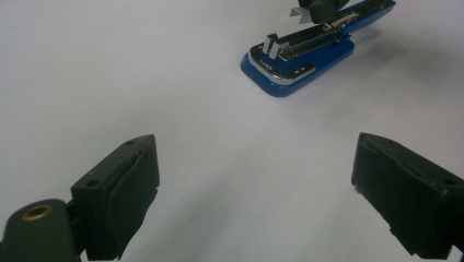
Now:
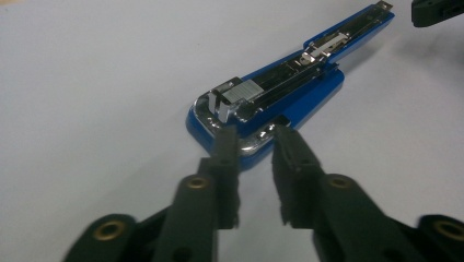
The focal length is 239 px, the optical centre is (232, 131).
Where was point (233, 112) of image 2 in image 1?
[279, 54]
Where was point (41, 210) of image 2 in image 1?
[154, 106]
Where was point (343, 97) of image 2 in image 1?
[352, 61]
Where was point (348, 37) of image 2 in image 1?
[359, 15]
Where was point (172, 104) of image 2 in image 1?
[229, 55]
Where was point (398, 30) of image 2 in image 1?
[400, 18]
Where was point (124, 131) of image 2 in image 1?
[198, 68]
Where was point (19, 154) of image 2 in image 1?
[133, 75]
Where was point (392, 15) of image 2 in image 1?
[393, 3]
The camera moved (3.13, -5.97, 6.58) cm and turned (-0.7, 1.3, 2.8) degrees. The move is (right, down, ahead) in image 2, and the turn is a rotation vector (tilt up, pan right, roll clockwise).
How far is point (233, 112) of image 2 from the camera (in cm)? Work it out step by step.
Same point in image 1: (279, 54)
Lens distortion: small
With the camera's turn undone = (279, 54) rotated by (0.7, -1.3, -2.8) degrees = (270, 49)
Disparity in y = 49 - 112 = -63 px
Pixels from centre = 49 - 131 = -82 px
Depth = (focal length · move down - pixels from centre · move ahead) / disparity = (239 · (-5.97) - (-82) · 6.58) / (-63) = (-1426.83 - (-539.56)) / (-63) = -887.27 / (-63) = 14.1 cm
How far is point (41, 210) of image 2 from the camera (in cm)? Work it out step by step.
Same point in image 1: (154, 106)
Lens distortion: small
With the camera's turn undone = (154, 106) rotated by (0.7, -1.3, -2.8) degrees = (147, 107)
Disparity in x = 147 - 41 = 106 px
Pixels from centre = 147 - 232 = -85 px
Depth = (focal length · move right - pixels from centre · move ahead) / disparity = (239 · 3.13 - (-85) · 6.58) / 106 = (748.07 - (-559.3)) / 106 = 1307.37 / 106 = 12.3 cm
